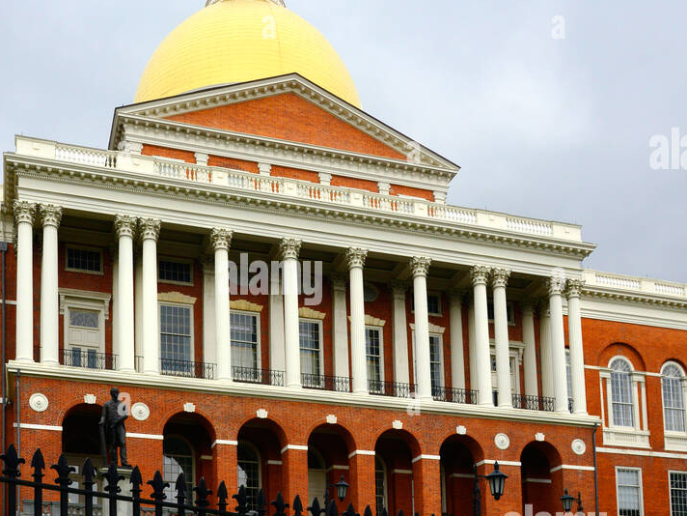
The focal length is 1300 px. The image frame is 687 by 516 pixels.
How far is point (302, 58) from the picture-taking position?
60915mm

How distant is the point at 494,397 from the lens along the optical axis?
56.3 meters

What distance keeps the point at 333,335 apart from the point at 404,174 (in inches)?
361

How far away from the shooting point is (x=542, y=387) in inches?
2236

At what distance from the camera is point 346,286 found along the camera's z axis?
53572mm

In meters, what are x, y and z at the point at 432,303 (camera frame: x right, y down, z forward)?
(3.88, 2.00, 56.69)

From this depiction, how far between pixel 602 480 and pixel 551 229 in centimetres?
1213

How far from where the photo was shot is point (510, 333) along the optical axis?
57569 mm

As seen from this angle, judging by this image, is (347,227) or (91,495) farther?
(347,227)

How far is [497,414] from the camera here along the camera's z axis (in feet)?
173

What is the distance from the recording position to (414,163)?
2299 inches

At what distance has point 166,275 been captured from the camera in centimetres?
5137

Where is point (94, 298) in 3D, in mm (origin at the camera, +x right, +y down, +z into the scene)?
(-9673, 1542, 49832)

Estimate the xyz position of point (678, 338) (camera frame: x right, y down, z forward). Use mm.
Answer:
(16470, 3986, 64666)

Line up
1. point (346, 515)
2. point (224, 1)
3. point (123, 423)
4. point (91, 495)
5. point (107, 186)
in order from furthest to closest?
point (224, 1) → point (107, 186) → point (123, 423) → point (346, 515) → point (91, 495)

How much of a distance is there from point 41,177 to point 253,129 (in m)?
11.6

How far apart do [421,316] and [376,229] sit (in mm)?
3935

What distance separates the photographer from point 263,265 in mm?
51862

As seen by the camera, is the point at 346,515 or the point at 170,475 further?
the point at 170,475

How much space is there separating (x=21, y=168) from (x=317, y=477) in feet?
56.4

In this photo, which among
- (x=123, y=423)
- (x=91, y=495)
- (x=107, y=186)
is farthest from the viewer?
(x=107, y=186)

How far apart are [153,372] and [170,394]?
3.32 ft

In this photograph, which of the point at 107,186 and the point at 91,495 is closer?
the point at 91,495
